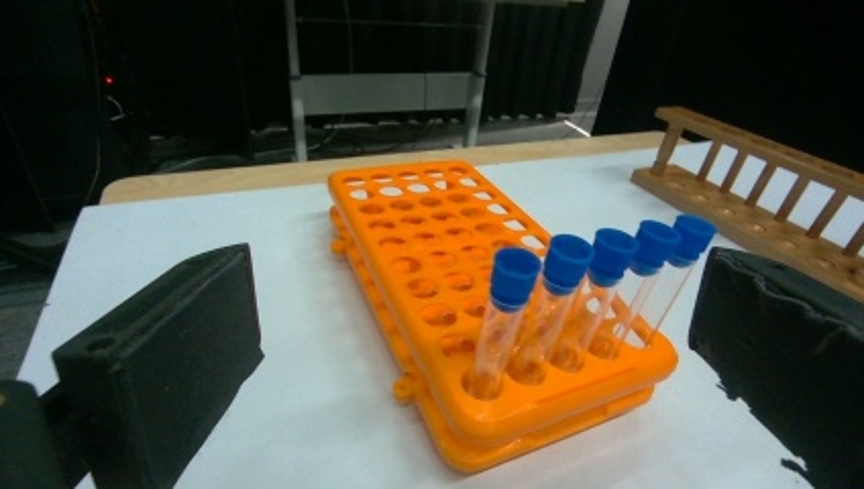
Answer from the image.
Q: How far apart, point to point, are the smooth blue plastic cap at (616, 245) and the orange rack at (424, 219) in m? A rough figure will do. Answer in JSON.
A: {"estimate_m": 0.15}
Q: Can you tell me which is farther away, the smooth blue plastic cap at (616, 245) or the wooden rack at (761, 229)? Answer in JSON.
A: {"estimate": "wooden rack"}
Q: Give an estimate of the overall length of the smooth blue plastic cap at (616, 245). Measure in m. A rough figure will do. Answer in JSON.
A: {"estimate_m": 0.02}
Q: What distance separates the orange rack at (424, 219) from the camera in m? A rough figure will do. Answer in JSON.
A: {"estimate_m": 0.30}
